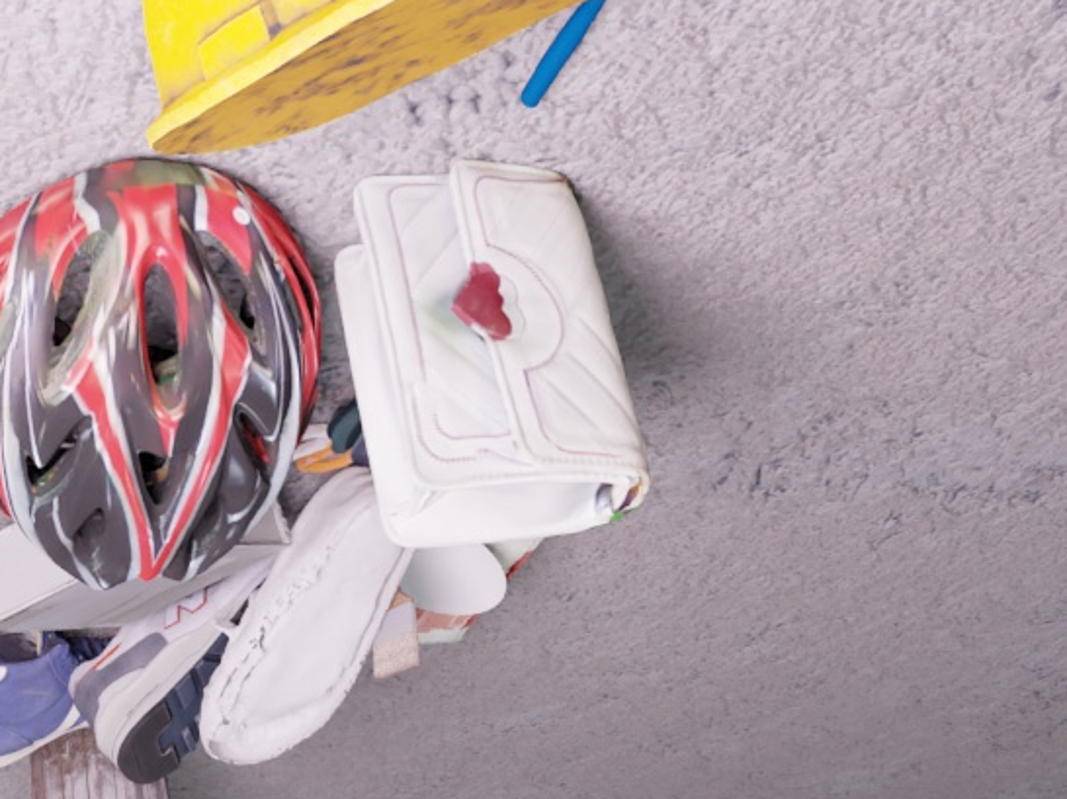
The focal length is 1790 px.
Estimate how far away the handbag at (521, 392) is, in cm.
96.8
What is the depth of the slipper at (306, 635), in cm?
128.1
